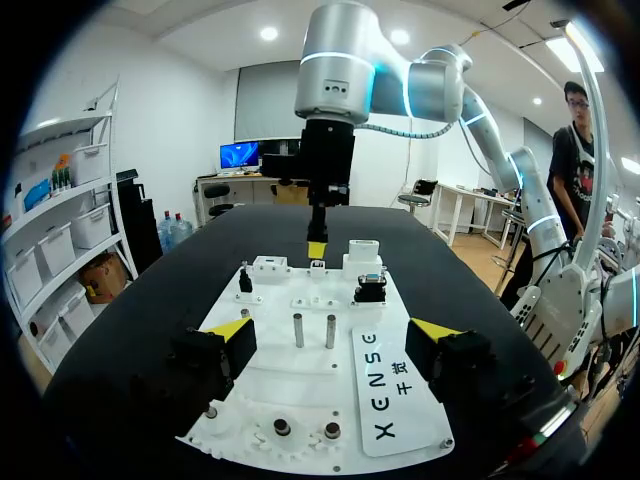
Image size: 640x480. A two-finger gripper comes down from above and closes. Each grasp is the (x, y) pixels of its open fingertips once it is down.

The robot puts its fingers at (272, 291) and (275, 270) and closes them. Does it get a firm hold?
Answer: No

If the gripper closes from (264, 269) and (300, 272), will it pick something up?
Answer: No

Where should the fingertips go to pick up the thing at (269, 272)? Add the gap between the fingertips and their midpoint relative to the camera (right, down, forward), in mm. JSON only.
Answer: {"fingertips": [[246, 269], [296, 270]], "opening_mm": 84, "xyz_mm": [-95, 41, 330]}

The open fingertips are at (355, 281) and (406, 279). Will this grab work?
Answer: No

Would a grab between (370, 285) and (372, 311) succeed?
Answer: Yes

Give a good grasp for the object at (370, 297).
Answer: [[345, 298], [390, 294]]

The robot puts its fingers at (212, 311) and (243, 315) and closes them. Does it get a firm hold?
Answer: No

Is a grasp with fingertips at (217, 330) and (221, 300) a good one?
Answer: No

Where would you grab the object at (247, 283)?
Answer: [[238, 283], [258, 300]]

